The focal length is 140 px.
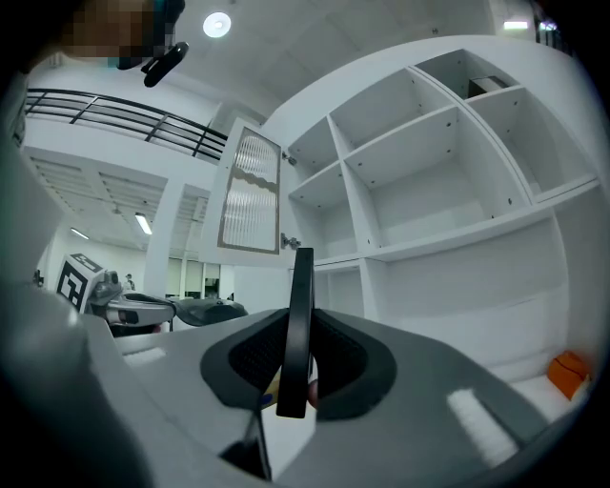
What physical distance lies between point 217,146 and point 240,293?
2312mm

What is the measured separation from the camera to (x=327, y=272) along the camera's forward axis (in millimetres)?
505

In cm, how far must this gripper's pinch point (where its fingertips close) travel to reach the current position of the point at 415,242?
29.3

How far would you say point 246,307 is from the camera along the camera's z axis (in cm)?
126.1

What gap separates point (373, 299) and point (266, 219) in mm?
420

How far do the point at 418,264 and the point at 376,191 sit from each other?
339mm

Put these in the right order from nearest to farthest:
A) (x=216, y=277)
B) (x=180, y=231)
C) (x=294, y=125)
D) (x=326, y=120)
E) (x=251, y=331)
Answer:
(x=251, y=331), (x=326, y=120), (x=294, y=125), (x=180, y=231), (x=216, y=277)

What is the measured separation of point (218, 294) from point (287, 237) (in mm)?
6339

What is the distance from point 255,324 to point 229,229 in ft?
1.275

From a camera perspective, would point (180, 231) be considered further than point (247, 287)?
Yes

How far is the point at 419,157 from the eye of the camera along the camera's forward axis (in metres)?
0.375

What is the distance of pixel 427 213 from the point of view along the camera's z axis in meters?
0.409

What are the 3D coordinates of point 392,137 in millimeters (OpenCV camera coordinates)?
(263, -303, 323)

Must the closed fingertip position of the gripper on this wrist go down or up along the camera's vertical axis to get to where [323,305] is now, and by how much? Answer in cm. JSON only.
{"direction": "down", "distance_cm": 22.6}

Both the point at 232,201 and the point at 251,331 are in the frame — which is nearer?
the point at 251,331

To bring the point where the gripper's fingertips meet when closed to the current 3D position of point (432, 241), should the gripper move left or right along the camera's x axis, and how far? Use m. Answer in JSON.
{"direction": "right", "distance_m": 0.270}

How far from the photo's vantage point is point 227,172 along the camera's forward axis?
436 mm

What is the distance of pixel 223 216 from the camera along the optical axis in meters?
0.401

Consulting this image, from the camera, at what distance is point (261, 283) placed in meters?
1.124

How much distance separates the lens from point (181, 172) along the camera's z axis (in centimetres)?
136.0

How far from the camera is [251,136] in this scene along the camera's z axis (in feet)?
1.766

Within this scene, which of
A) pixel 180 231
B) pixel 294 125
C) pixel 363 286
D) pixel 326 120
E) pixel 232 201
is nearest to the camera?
pixel 363 286

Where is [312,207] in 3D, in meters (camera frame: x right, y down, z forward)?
(0.053, -0.174, 0.712)

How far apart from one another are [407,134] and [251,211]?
1.793 ft

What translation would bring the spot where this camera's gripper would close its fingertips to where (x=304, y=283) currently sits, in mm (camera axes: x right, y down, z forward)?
(9, -20, 5)

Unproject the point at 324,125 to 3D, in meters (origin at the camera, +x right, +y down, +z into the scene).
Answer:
(0.107, -0.548, 0.565)

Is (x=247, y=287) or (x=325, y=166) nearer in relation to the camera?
(x=325, y=166)
